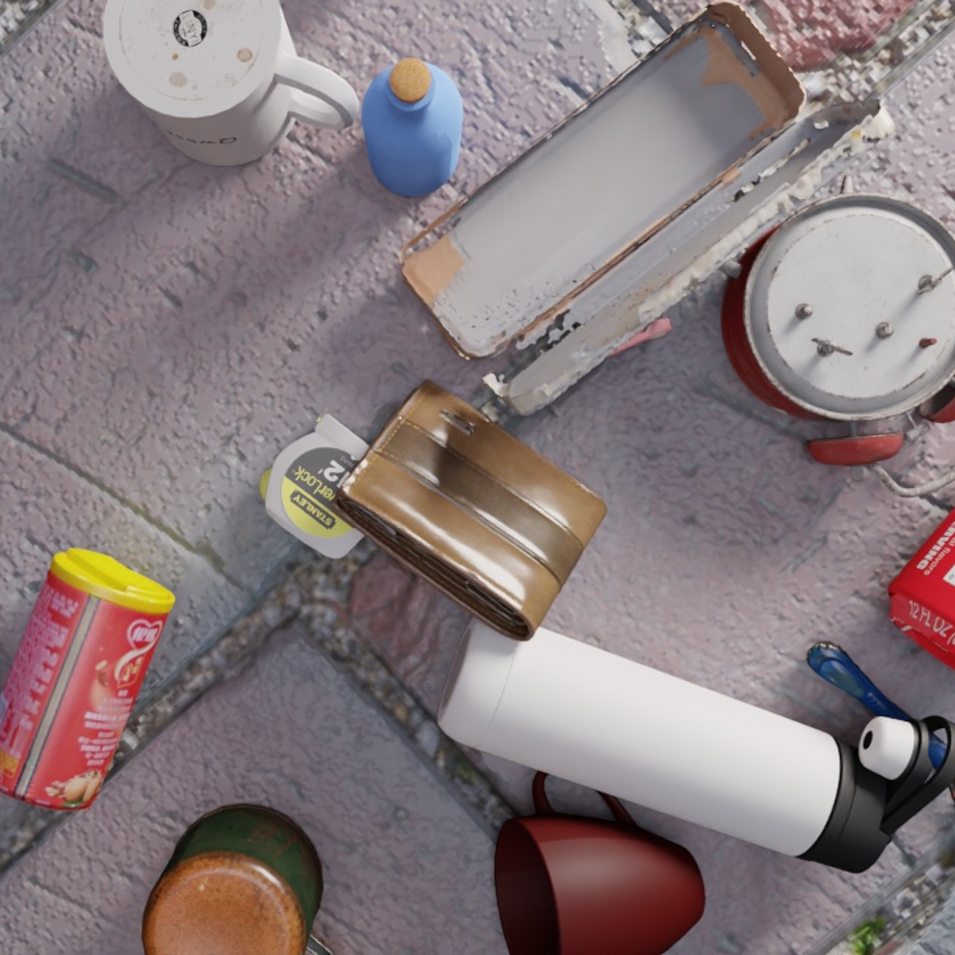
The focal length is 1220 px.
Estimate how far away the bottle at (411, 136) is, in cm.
58.1
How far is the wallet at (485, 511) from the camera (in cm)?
61.4
